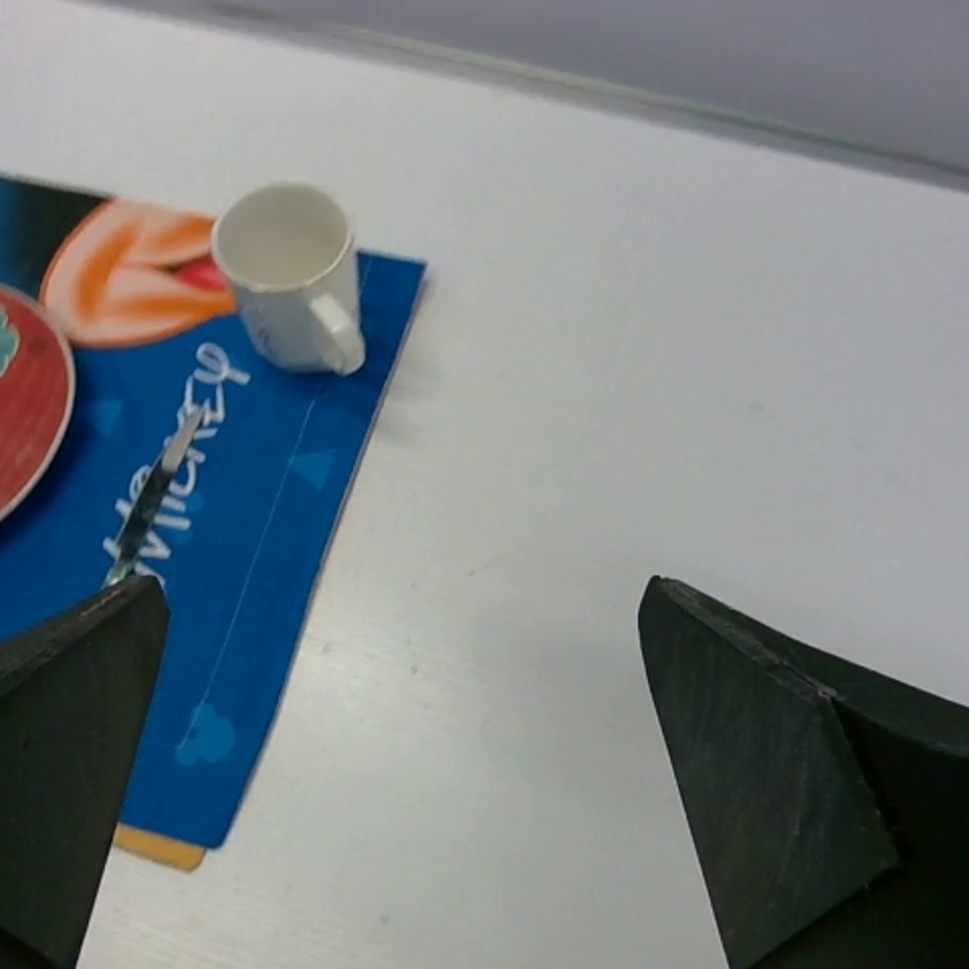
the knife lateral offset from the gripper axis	15.5cm left
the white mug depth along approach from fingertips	35.9cm
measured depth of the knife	52.3cm
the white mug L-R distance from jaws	7.2cm left
